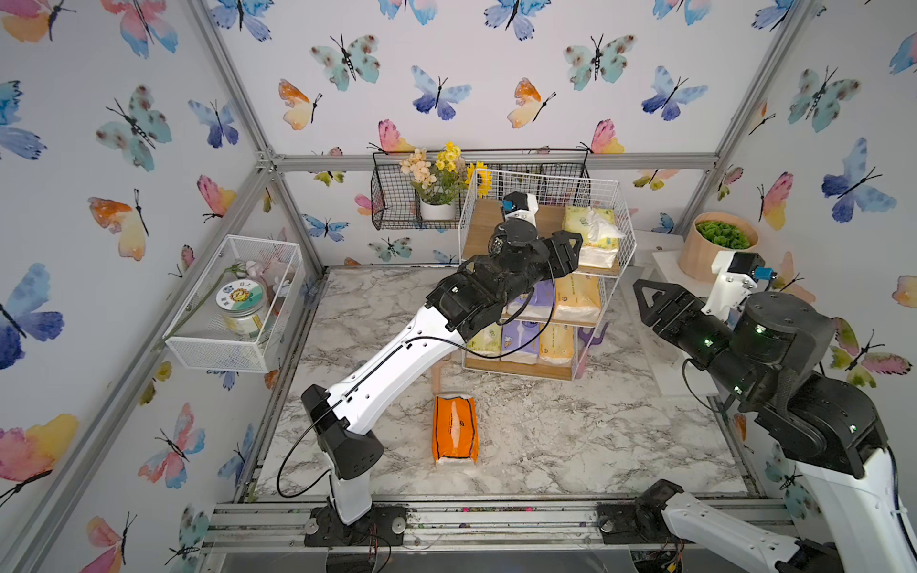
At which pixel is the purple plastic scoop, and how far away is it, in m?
(586, 338), 1.058 m
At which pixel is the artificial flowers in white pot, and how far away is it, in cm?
(439, 191), 94.6 cm
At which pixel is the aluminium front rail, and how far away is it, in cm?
(516, 523), 76.4 cm
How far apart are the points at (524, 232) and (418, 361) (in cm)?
21.5
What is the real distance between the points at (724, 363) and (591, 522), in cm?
52.6
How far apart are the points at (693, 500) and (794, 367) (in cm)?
39.1
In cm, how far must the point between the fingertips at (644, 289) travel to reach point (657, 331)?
11.0
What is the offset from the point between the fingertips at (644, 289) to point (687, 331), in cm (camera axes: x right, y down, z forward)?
1.0, 5.7, -9.5
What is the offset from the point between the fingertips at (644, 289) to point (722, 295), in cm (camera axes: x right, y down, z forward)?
5.3, 1.2, -9.7
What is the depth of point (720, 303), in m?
0.459
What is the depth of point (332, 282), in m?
1.193
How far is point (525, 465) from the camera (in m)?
0.833
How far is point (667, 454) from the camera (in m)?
0.849
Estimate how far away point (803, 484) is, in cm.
73.5
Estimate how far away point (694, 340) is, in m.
0.450
